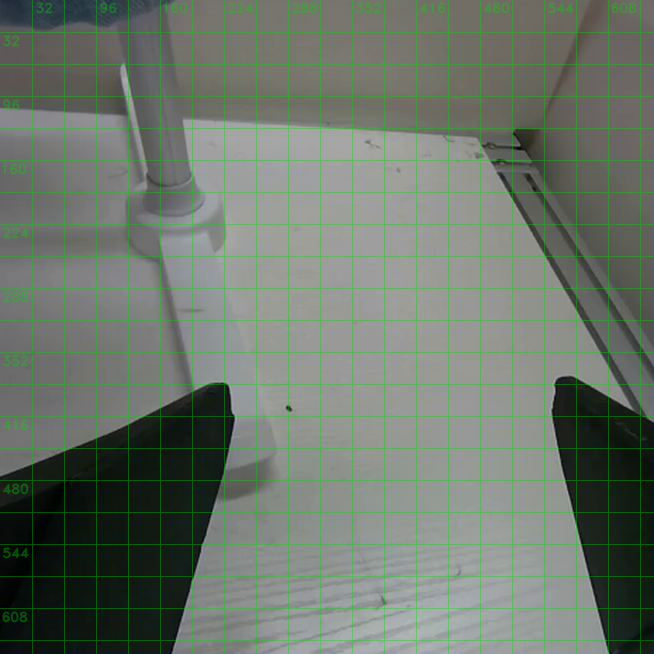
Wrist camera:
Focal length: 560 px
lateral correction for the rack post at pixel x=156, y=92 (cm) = left by 12.5
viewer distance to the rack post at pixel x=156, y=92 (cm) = 28.3
